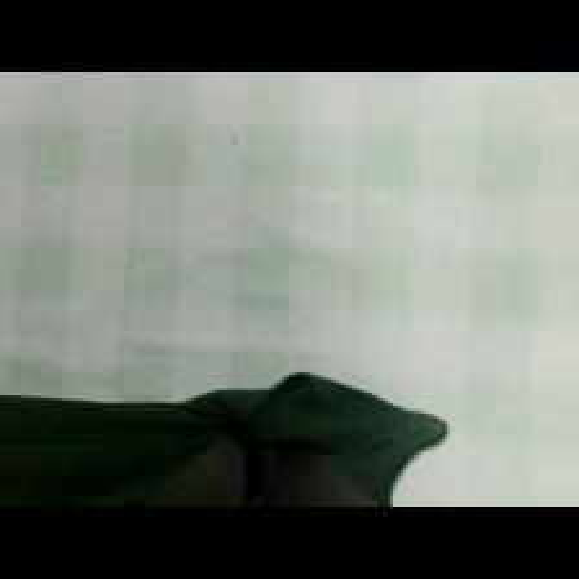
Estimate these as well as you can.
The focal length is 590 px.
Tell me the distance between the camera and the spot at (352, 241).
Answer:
The spot at (352, 241) lies at roughly 40.7cm from the camera.
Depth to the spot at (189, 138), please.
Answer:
The spot at (189, 138) sits 42.5cm from the camera.
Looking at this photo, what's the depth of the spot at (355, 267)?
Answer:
The distance between the camera and the spot at (355, 267) comes out to 40.5cm.
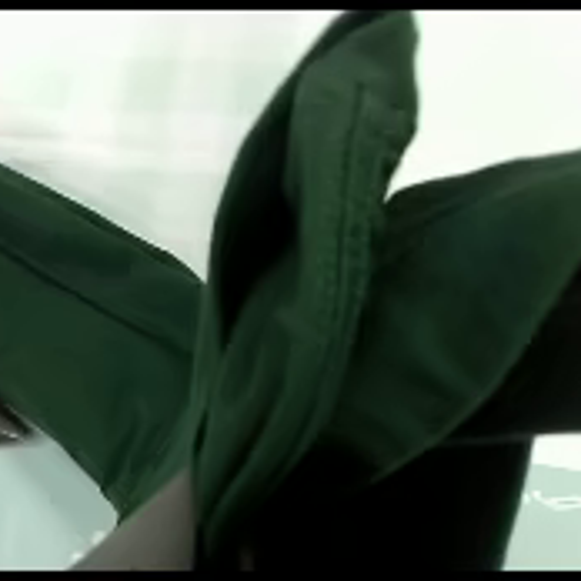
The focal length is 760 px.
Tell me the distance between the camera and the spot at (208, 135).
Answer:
The spot at (208, 135) lies at roughly 51.8cm from the camera.
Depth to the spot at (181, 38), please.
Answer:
The spot at (181, 38) sits 53.7cm from the camera.
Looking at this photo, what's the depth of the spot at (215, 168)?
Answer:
The distance between the camera and the spot at (215, 168) comes out to 51.3cm.
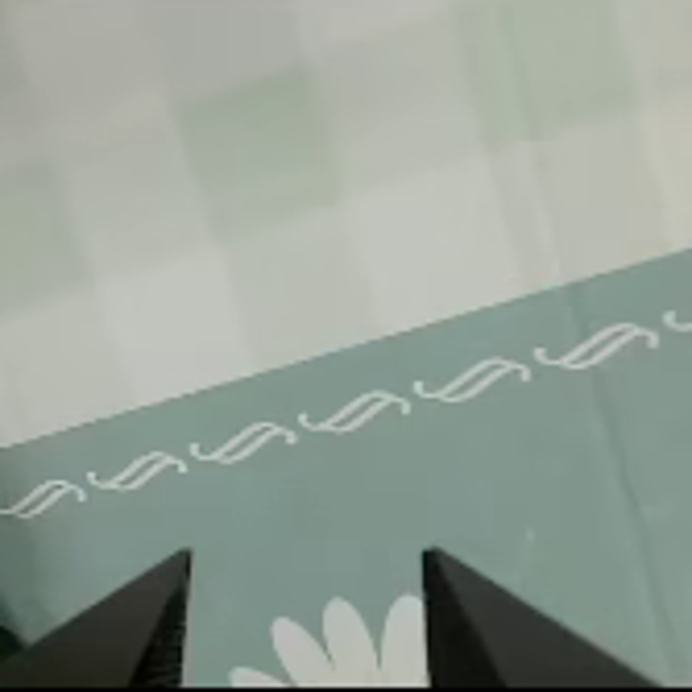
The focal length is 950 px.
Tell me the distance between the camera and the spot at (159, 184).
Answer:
The spot at (159, 184) lies at roughly 27.5cm from the camera.
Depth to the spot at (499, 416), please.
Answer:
The spot at (499, 416) sits 27.1cm from the camera.
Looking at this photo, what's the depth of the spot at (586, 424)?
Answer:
The distance between the camera and the spot at (586, 424) comes out to 26.8cm.
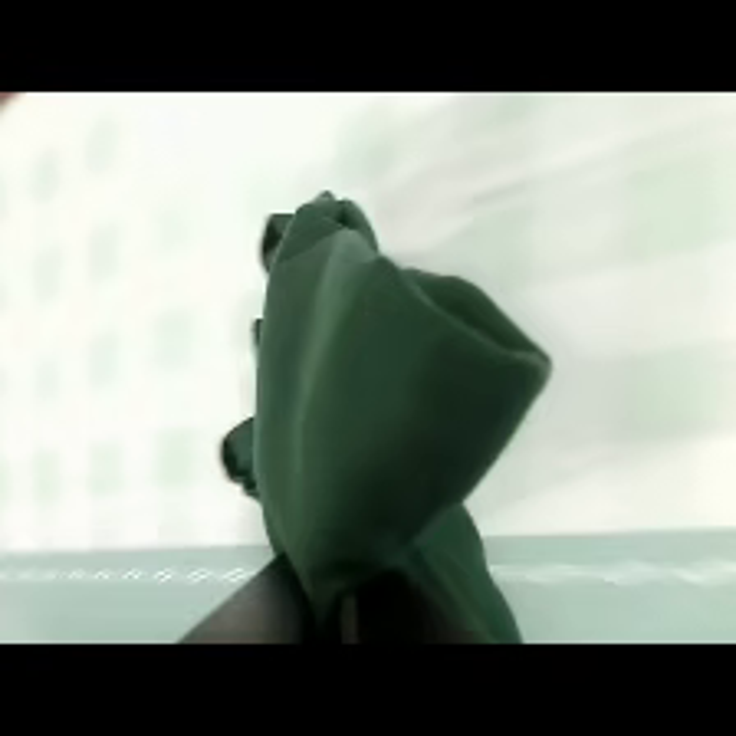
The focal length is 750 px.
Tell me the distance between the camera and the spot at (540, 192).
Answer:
The spot at (540, 192) lies at roughly 34.7cm from the camera.
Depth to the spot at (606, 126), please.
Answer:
The spot at (606, 126) sits 32.7cm from the camera.
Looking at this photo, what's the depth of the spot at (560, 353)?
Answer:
The distance between the camera and the spot at (560, 353) comes out to 34.2cm.
